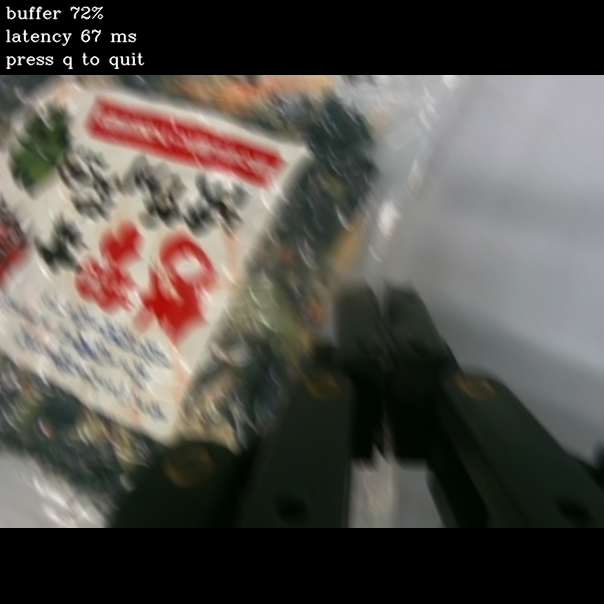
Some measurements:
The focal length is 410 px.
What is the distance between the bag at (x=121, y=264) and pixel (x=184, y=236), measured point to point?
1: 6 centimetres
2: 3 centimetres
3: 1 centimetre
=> 2
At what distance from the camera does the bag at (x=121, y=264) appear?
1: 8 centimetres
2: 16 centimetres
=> 2
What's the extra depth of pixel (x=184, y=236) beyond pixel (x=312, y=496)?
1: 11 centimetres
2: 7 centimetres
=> 1
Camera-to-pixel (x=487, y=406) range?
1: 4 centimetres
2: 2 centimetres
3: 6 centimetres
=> 3
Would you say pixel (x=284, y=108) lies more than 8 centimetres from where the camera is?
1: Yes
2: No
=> 1
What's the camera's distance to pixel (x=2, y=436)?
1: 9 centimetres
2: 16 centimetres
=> 2
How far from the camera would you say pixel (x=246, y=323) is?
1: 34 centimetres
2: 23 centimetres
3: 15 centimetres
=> 3
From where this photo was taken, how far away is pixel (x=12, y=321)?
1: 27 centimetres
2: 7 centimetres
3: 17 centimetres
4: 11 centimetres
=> 3
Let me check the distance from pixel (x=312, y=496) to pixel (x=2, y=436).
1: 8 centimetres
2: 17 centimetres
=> 2
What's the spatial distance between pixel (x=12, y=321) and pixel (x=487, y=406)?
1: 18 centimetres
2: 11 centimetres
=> 1
